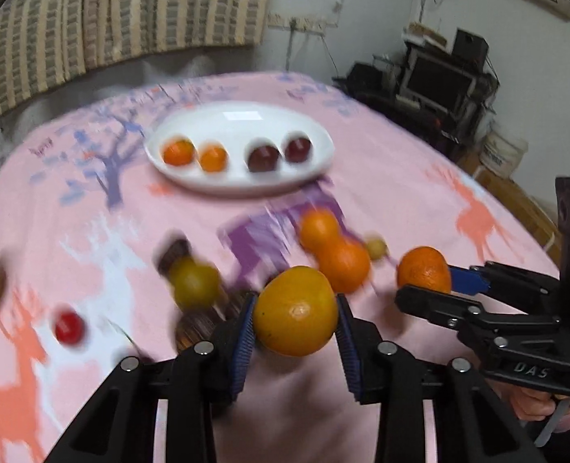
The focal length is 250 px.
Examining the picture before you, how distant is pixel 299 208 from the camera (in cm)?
26.9

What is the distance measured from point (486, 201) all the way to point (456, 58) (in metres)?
1.231

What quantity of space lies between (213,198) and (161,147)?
5.03 inches

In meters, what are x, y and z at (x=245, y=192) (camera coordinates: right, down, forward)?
(-0.043, -0.042, 0.269)

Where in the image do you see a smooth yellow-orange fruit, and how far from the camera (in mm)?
(296, 311), 91 mm

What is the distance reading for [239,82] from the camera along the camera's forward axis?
0.611 metres

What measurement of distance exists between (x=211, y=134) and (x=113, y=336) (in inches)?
12.36

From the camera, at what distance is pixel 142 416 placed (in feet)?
0.156

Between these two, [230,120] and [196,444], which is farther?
[230,120]

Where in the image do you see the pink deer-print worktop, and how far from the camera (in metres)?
(400, 199), 0.304 metres

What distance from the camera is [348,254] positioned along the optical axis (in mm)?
180

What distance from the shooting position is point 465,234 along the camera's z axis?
0.269 metres

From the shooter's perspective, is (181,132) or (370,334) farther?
(181,132)

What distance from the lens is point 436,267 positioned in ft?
0.425

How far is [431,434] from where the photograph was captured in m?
0.109

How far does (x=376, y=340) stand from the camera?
7.9 centimetres

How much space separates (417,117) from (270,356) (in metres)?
1.173

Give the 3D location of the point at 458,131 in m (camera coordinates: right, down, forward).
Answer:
(0.787, -0.468, 0.879)

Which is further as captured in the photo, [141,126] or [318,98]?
[318,98]
